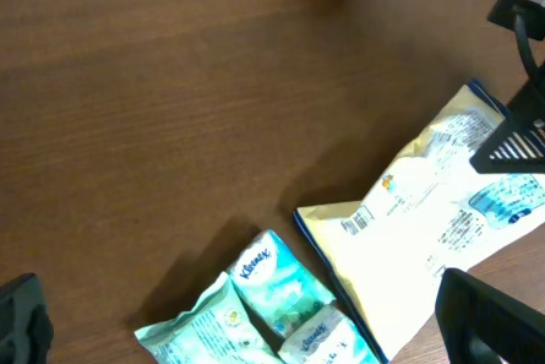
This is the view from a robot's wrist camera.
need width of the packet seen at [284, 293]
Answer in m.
0.049
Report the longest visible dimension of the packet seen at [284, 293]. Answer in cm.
7.0
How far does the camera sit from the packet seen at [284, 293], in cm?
30.1
